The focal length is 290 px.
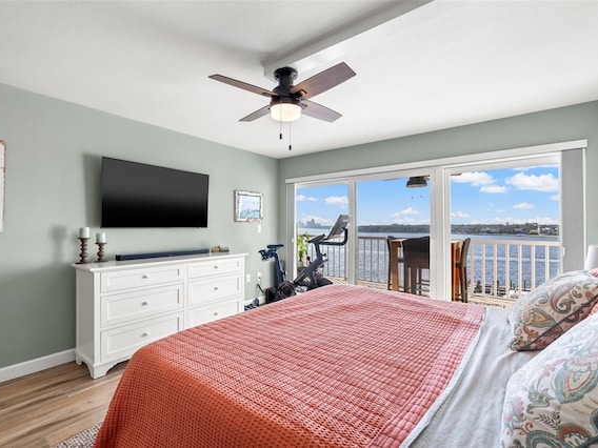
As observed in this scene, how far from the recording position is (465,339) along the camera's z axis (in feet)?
4.53

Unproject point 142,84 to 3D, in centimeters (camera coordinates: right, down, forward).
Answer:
(-128, -114, 237)

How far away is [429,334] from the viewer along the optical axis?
1.43m

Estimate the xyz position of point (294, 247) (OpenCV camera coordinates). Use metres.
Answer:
(-0.08, 0.39, 4.85)

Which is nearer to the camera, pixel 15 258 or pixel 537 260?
pixel 15 258

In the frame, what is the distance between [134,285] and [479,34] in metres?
3.21

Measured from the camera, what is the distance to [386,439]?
73 centimetres

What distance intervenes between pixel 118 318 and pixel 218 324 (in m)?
1.55

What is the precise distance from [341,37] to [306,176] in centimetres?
296

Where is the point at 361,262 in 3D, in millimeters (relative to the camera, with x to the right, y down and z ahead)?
(915, 564, 4315)

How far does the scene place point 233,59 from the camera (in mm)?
2009

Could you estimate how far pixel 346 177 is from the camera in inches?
169

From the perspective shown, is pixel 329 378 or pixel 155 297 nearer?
pixel 329 378

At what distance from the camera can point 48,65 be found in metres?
2.09

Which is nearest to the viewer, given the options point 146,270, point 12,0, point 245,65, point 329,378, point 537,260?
point 329,378

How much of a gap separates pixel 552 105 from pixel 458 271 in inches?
76.2

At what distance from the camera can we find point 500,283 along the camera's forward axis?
3.77m

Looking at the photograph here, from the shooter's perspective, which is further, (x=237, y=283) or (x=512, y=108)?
(x=237, y=283)

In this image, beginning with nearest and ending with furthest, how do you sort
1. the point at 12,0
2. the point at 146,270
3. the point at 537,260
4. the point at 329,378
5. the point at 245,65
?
the point at 329,378, the point at 12,0, the point at 245,65, the point at 146,270, the point at 537,260

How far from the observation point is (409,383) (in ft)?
3.25

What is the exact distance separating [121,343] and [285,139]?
9.55ft

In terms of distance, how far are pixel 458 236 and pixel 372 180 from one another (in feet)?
4.22

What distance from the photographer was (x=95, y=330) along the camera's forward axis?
2.41 meters
